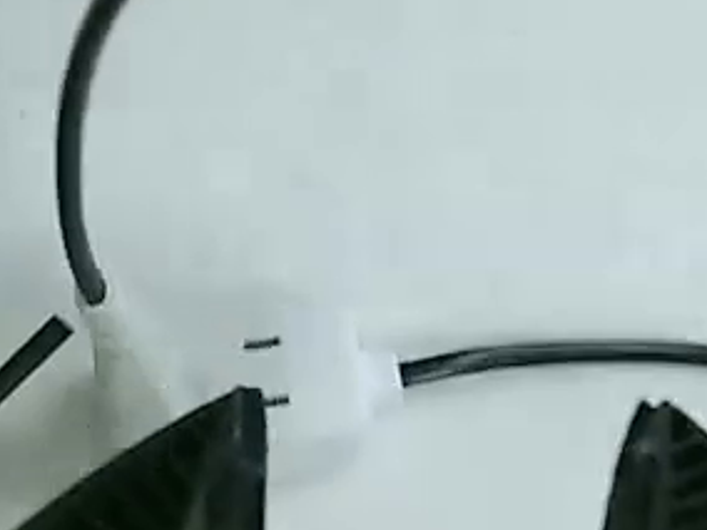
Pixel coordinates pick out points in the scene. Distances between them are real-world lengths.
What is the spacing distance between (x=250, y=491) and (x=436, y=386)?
110 millimetres

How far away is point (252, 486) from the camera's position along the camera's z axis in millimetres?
124

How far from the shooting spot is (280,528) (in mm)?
220

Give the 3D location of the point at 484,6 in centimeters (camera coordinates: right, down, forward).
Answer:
(3.0, -6.0, 26.1)

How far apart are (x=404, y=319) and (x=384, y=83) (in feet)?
0.184

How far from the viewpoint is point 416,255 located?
9.44 inches

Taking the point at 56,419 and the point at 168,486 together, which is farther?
the point at 56,419

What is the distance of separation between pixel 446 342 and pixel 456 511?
1.36 inches

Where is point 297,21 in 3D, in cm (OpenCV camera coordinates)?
(-1.3, -5.6, 25.8)

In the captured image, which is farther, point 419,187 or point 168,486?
point 419,187

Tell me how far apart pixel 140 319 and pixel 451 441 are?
2.66 inches

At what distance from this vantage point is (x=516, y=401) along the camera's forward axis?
22.9cm

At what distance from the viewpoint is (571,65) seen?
25.7 cm

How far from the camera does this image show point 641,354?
23.0cm

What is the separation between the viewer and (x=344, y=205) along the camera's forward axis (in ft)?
0.797

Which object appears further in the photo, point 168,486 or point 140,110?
point 140,110

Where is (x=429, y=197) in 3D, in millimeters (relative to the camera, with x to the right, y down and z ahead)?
(17, -15, 244)

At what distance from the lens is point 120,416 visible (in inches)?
8.16

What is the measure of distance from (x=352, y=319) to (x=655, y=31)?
0.104m

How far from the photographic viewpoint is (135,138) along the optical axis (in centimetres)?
24.6

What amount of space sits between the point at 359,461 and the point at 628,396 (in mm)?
57
